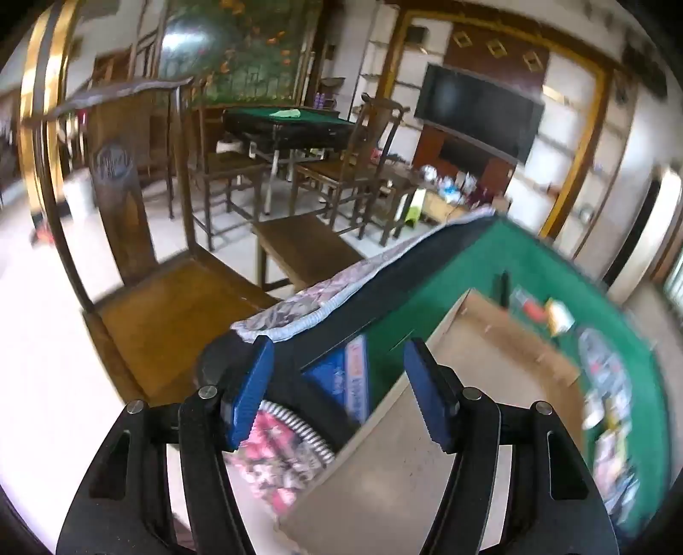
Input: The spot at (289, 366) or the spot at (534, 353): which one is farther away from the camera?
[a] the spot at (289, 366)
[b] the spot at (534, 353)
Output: b
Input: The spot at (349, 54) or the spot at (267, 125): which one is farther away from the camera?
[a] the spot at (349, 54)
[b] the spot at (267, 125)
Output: a
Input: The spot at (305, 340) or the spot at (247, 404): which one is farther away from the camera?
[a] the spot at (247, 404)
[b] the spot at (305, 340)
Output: b
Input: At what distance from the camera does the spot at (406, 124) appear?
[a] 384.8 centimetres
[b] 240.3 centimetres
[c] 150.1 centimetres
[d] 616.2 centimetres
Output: b
